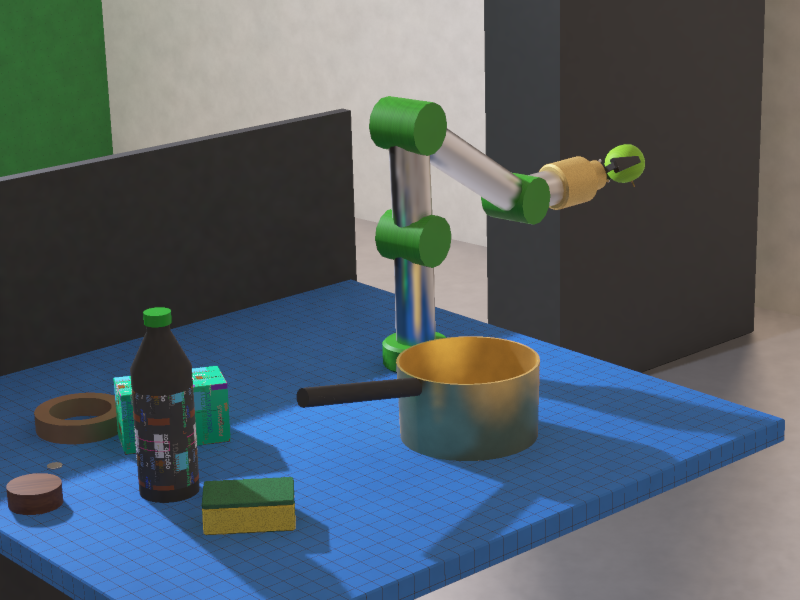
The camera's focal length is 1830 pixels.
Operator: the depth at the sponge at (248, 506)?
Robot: Roughly 1.94 metres.
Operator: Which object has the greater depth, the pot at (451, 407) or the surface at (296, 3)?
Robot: The surface at (296, 3) is the more distant one.
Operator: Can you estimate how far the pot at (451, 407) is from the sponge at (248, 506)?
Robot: About 0.29 metres.
